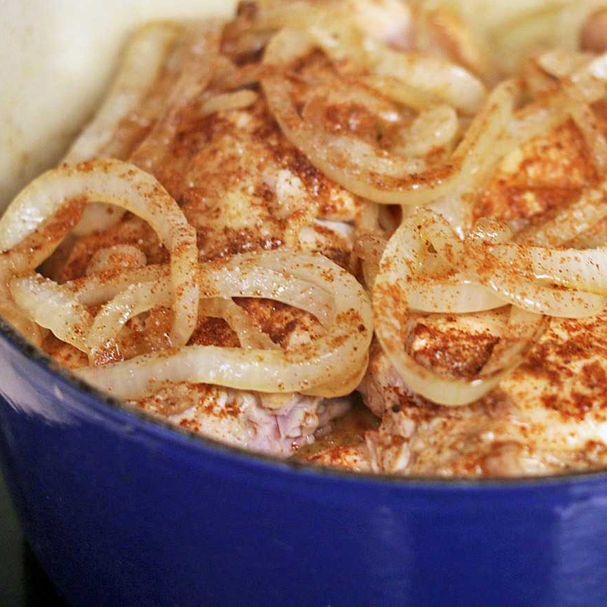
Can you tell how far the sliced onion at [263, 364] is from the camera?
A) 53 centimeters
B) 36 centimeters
B)
